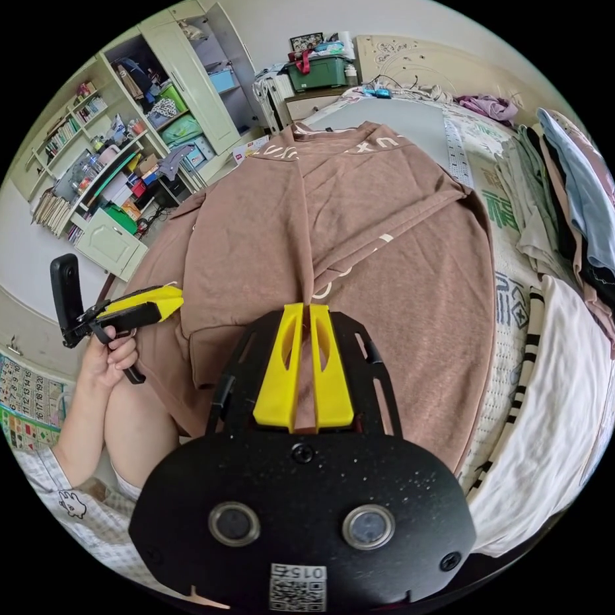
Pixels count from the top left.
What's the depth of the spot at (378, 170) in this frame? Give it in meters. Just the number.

0.275

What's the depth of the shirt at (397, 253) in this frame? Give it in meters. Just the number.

0.206

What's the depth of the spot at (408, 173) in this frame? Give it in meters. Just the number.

0.258

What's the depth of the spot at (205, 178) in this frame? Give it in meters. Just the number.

1.723

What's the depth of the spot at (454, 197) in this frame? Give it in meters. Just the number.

0.206

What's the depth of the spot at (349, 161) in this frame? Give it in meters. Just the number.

0.305

